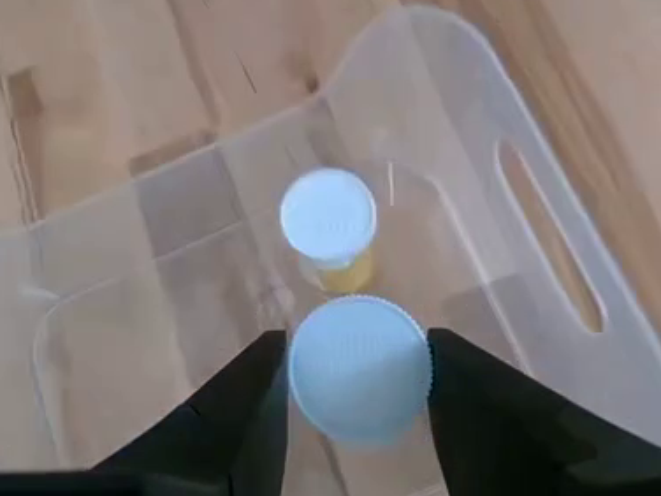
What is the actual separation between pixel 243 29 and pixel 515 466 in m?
0.23

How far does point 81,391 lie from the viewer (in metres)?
0.22

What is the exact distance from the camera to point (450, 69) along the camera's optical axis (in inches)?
9.24

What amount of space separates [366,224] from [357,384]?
63mm

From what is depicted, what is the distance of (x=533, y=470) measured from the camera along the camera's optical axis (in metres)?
0.06

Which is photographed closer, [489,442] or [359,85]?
[489,442]

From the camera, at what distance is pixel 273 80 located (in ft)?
0.79

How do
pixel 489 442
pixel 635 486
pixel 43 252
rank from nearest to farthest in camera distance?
pixel 635 486 → pixel 489 442 → pixel 43 252

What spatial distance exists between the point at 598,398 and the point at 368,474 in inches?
3.37

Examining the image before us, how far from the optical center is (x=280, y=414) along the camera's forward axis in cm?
8.7

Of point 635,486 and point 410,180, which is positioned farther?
point 410,180

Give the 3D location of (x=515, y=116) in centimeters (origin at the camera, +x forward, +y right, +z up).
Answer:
(22.8, 7.3, 5.2)

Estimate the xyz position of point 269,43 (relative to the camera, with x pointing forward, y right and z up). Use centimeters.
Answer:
(24.6, -2.6, 8.9)

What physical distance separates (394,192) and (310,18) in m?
0.09

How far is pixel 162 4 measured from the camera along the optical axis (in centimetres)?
25.6

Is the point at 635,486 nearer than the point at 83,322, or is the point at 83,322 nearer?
the point at 635,486

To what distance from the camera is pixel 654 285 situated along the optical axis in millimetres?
209

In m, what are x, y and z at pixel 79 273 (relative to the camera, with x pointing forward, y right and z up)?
(0.232, -0.104, -0.011)

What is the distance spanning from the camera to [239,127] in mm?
239

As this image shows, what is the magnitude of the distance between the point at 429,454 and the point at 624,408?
0.229 ft

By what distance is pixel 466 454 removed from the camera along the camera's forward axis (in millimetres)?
83

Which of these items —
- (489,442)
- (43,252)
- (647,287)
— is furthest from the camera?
(43,252)

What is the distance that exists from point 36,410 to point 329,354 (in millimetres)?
175
